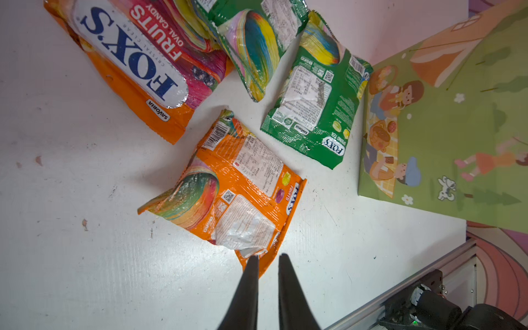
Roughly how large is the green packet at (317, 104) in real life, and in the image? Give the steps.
Actual span ≈ 15.5 cm
Endpoints: (298, 151), (342, 46)
Span in pixels = √((342 − 298)² + (151 − 46)²) = 114 px
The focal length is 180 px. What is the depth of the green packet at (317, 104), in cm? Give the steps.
Distance = focal length × actual span / span in pixels = 180 × 15.5 / 114 = 24.5 cm
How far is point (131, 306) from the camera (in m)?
0.192
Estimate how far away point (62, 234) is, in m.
0.168
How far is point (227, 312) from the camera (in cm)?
6.2
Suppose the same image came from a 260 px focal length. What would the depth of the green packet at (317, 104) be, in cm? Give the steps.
Distance = focal length × actual span / span in pixels = 260 × 15.5 / 114 = 35.4 cm
